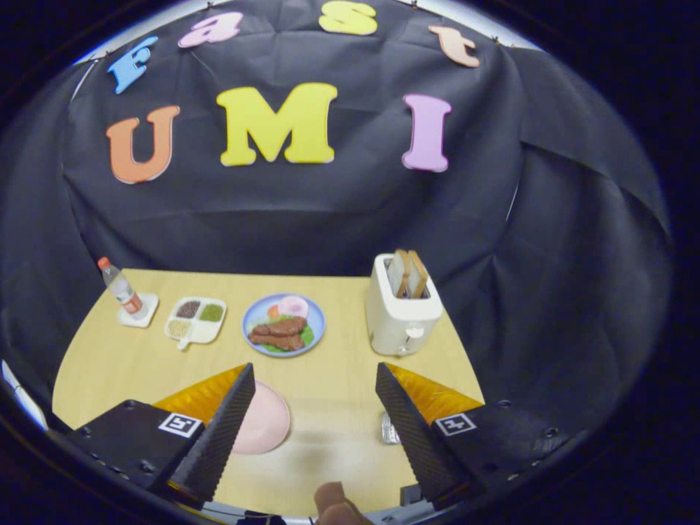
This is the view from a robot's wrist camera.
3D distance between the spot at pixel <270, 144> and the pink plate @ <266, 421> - 0.784 meters
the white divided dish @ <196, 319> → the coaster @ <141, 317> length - 0.192 meters
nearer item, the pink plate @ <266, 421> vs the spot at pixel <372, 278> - the pink plate @ <266, 421>
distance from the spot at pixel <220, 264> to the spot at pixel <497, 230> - 1.090 meters
